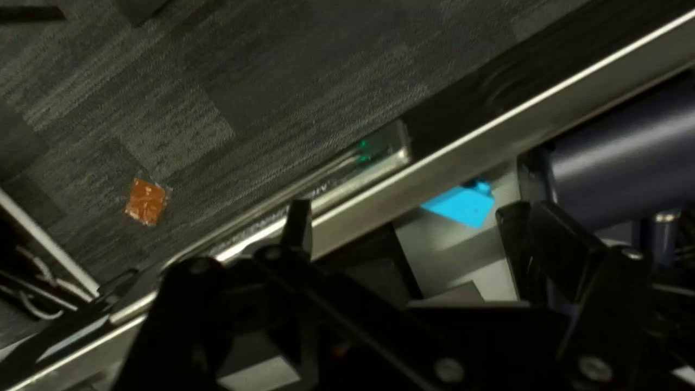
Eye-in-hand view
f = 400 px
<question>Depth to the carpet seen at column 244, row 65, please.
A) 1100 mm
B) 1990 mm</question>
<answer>A</answer>
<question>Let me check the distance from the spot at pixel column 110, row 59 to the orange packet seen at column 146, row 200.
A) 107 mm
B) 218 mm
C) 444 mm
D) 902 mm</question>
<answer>C</answer>
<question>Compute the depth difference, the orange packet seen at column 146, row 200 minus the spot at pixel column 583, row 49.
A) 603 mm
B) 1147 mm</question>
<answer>B</answer>
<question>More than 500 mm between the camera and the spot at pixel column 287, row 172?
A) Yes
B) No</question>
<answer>A</answer>
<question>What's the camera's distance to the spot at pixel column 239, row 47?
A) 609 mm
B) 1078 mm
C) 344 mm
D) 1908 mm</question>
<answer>B</answer>
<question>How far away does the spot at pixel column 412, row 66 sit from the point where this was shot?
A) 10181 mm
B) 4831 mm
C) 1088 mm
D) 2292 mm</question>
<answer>C</answer>
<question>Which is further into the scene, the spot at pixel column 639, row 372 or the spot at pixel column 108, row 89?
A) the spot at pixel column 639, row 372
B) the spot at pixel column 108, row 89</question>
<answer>B</answer>
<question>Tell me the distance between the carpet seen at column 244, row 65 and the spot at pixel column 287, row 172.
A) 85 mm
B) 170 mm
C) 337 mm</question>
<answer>C</answer>
